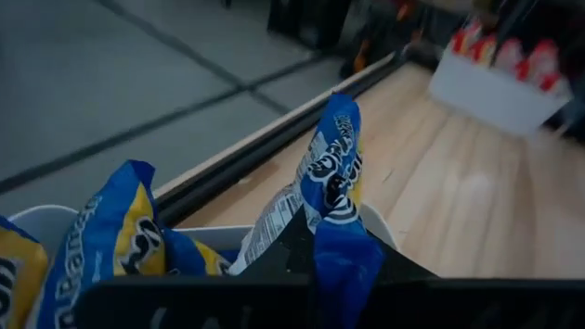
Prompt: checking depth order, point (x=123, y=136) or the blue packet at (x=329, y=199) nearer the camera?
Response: The blue packet at (x=329, y=199).

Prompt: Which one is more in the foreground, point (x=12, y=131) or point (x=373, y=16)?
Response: Point (x=12, y=131).

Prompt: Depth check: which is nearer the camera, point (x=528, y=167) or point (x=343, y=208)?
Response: Point (x=343, y=208).

